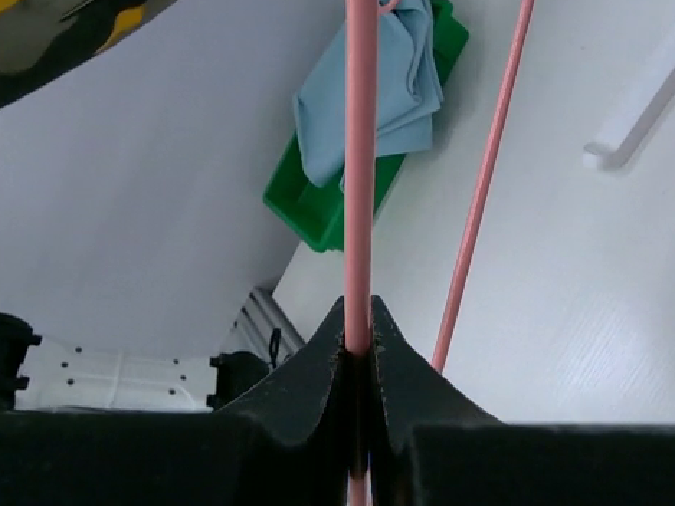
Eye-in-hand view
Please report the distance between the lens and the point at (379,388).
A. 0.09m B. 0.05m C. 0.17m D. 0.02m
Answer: A
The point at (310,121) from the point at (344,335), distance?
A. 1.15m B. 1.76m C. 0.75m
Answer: C
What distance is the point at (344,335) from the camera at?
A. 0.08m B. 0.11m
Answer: B
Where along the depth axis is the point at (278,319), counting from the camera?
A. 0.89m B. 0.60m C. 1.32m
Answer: A
